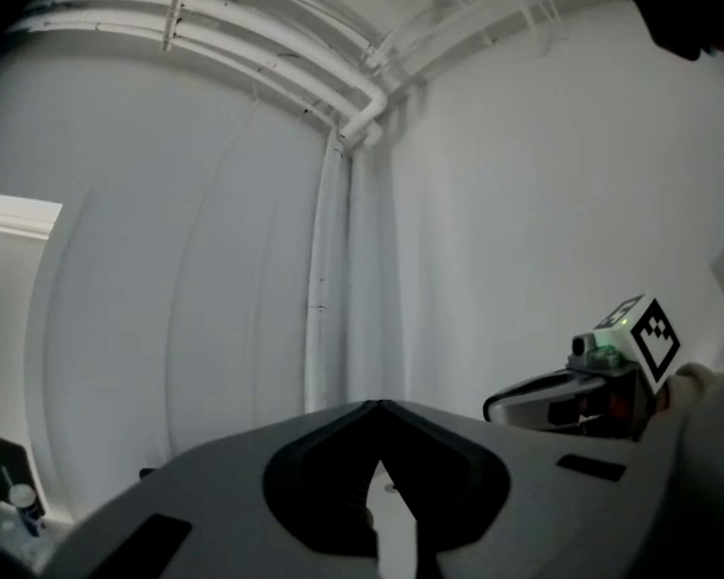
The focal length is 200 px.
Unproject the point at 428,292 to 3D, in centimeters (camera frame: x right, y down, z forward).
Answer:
(34.7, 1.1, 101.4)

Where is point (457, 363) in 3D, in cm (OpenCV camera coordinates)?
(43.6, 33.6, 83.0)

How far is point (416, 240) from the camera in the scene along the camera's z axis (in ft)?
3.736

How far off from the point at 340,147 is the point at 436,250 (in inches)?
36.37

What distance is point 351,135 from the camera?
1.215 m

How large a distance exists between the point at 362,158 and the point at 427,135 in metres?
0.528

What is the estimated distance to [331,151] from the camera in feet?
3.773

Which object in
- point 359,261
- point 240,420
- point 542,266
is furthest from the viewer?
point 359,261

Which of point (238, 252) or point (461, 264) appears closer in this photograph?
point (238, 252)

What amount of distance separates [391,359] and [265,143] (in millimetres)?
1366

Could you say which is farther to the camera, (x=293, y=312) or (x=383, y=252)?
(x=383, y=252)

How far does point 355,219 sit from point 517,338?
1025 millimetres

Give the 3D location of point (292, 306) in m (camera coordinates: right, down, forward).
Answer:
(-0.301, 0.072, 0.851)

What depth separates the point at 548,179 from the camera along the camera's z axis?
2.317ft

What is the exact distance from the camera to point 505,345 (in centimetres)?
71.2

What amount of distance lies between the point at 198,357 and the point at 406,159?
5.537 ft

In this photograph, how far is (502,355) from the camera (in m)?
0.709

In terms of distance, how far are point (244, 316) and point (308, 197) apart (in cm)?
69.7

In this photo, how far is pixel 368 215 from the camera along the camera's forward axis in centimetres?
124.0

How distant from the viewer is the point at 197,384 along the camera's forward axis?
54.4 centimetres

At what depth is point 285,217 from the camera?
3.046 ft

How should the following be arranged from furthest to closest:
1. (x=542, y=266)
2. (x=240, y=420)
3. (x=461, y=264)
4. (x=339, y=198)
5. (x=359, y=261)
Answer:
(x=339, y=198) > (x=359, y=261) > (x=461, y=264) > (x=542, y=266) > (x=240, y=420)

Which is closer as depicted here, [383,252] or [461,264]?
[461,264]
